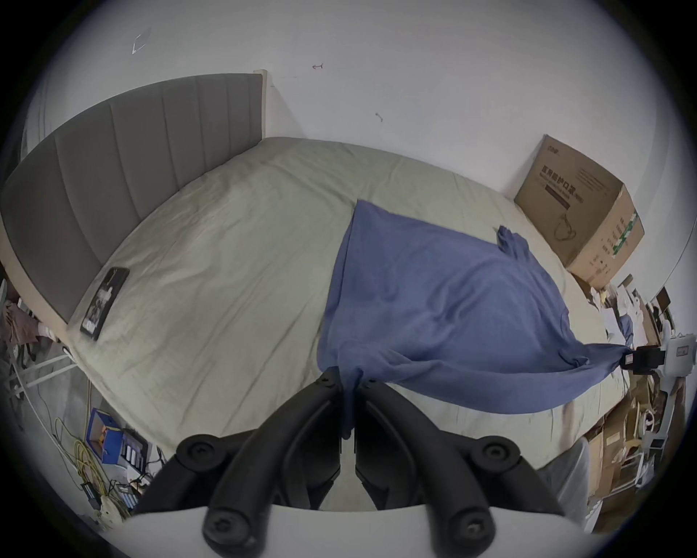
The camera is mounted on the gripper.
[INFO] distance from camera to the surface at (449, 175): 83 centimeters.
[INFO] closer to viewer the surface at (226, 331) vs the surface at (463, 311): The surface at (226, 331).
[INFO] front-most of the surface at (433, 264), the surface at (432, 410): The surface at (432, 410).
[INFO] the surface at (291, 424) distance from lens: 6 centimeters.
